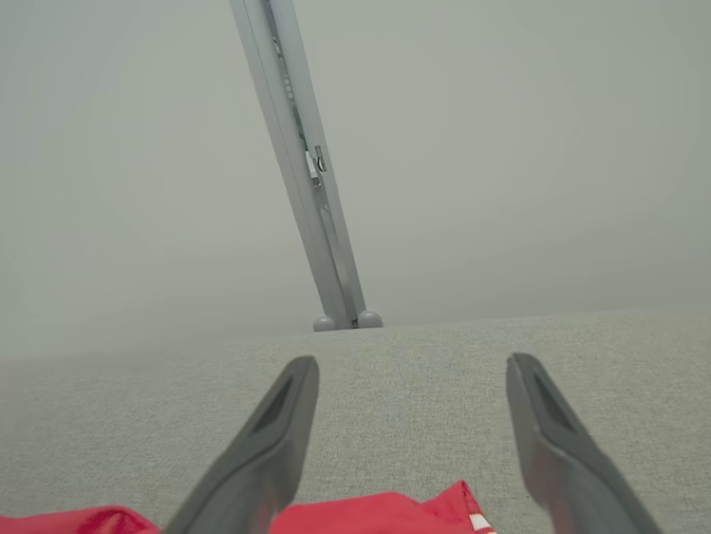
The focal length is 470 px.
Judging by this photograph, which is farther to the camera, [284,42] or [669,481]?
[284,42]

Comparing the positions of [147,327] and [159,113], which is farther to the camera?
[147,327]

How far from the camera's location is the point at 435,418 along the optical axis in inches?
11.74

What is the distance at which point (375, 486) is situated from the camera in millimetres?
253

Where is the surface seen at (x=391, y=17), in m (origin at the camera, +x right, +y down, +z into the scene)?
(0.045, -0.296, 0.597)

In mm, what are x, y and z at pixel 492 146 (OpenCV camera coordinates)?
(178, -156, 619)

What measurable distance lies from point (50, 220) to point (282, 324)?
420mm

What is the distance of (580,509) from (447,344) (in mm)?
335

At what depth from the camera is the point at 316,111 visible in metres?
0.669

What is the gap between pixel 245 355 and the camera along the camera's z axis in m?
0.452

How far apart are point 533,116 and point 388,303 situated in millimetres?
345

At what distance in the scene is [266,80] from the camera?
2.179 feet

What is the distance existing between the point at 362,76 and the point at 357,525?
1.837ft

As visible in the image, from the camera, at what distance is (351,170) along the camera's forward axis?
688 mm

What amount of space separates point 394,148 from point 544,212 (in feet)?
0.726

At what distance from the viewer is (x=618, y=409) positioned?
0.889 feet

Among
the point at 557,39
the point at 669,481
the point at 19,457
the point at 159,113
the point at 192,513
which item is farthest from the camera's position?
the point at 159,113

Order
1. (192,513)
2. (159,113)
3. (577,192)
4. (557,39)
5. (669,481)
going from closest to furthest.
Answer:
(192,513) < (669,481) < (557,39) < (577,192) < (159,113)

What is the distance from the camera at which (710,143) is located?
0.540 metres

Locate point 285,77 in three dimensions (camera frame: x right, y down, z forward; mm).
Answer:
(-90, -246, 665)

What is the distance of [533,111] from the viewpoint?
58.9cm

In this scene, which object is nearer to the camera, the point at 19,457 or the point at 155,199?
the point at 19,457

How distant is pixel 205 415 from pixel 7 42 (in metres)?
0.674
